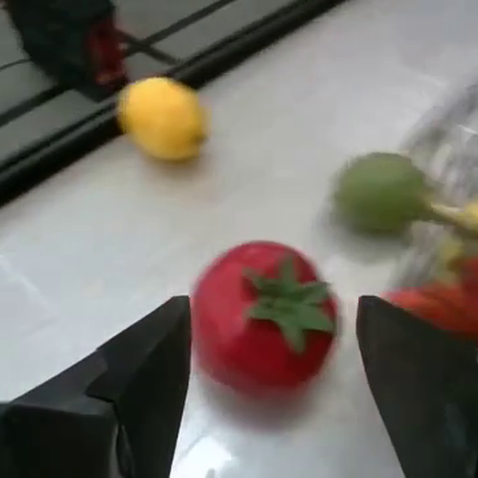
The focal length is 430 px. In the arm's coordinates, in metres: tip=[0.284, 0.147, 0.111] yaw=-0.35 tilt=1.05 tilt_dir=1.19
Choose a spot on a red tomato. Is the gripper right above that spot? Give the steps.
Red tomato: at (264, 310)
Going straight down, the gripper lands at: (247, 447)
Offset right in the image ≈ 0.003 m
Offset up in the image ≈ 0.031 m
Image right, in the arm's axes = (cos(yaw), sin(yaw)) = (cos(-0.35), sin(-0.35)) = (0.939, -0.343)
Image up, in the arm's axes = (-sin(yaw), cos(yaw)) = (0.343, 0.939)
Move = offset right × image right + offset up × image up = 0.003 × (0.939, -0.343) + 0.031 × (0.343, 0.939) = (0.013, 0.028) m
New position = tip + move = (0.284, 0.147) + (0.013, 0.028) = (0.297, 0.175) m
Distance to move = √(0.013² + 0.028²) = 0.031 m
Lined up (within 0.02 m)? 0.031 ≥ 0.02, so no
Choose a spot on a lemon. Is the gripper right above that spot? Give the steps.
Lemon: at (161, 114)
Going straight down, the gripper lands at: (247, 447)
Offset right in the image ≈ -0.056 m
Offset up in the image ≈ 0.187 m
Image right, in the arm's axes = (cos(yaw), sin(yaw)) = (cos(-0.35), sin(-0.35)) = (0.939, -0.343)
Image up, in the arm's axes = (-sin(yaw), cos(yaw)) = (0.343, 0.939)
Move = offset right × image right + offset up × image up = -0.056 × (0.939, -0.343) + 0.187 × (0.343, 0.939) = (0.012, 0.195) m
New position = tip + move = (0.284, 0.147) + (0.012, 0.195) = (0.296, 0.342) m
Distance to move = √(0.012² + 0.195²) = 0.195 m
Lined up (within 0.02 m)? 0.195 ≥ 0.02, so no
